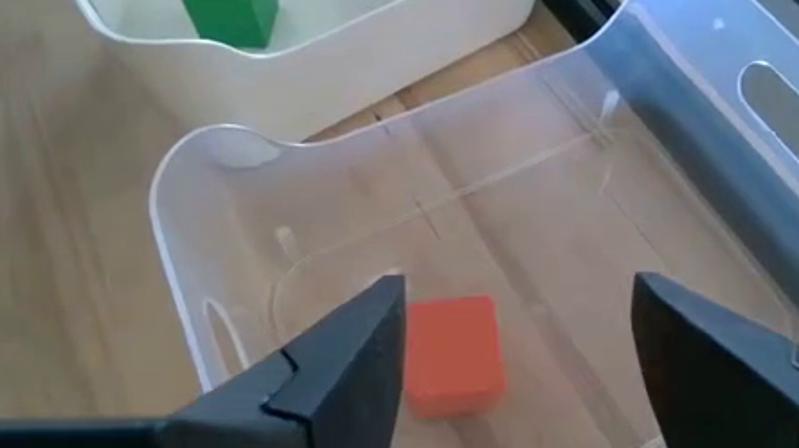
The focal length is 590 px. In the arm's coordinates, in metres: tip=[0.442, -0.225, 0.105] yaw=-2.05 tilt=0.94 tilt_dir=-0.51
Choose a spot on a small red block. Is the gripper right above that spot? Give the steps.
Small red block: pixel (452, 366)
Where the gripper would land: (482, 425)
Offset right in the image ≈ -0.012 m
Offset up in the image ≈ 0.011 m
Image right, in the arm's axes = (cos(yaw), sin(yaw)) = (cos(-2.05), sin(-2.05)) = (-0.461, -0.887)
Image up, in the arm's axes = (-sin(yaw), cos(yaw)) = (0.887, -0.461)
Move = offset right × image right + offset up × image up = -0.012 × (-0.461, -0.887) + 0.011 × (0.887, -0.461) = (0.015, 0.006) m
Target = tip + move = (0.442, -0.225) + (0.015, 0.006) = (0.457, -0.219) m
Distance to move = √(0.015² + 0.006²) = 0.016 m
Lined up (within 0.02 m)? 0.016 < 0.02, so yes
